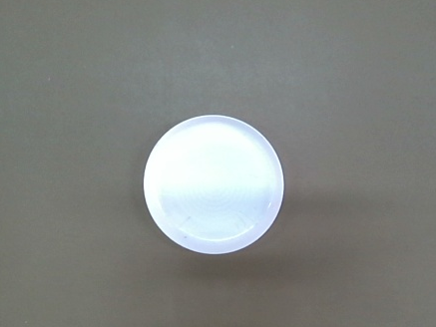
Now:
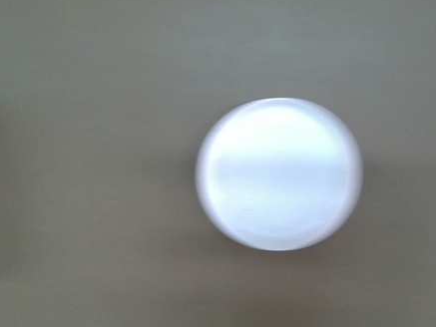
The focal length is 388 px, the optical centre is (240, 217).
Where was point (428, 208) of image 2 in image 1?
[350, 209]
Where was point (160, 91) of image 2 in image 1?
[103, 113]
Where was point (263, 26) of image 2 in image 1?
[194, 54]
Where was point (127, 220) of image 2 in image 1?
[76, 234]
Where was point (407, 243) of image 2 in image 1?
[335, 242]
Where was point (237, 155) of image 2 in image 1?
[177, 168]
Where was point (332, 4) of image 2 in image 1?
[253, 35]
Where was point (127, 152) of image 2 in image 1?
[74, 169]
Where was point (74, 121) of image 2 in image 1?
[22, 142]
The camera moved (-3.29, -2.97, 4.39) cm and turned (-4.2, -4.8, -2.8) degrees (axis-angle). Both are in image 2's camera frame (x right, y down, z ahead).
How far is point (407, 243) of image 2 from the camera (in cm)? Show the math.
Same point in image 1: (335, 242)
Lens distortion: small
With the camera's turn undone = (335, 242) rotated by (4.2, 4.8, 2.8) degrees = (369, 219)
Parallax in x = 369 − 407 = -38 px
Pixels from centre = 369 − 240 = 129 px
Depth = (focal length × move right − pixels from centre × move ahead) / parallax = (388 × (-3.29) − 129 × 4.39) / (-38) = (-1276.52 − 566.31) / (-38) = -1842.83 / (-38) = 48.5 cm
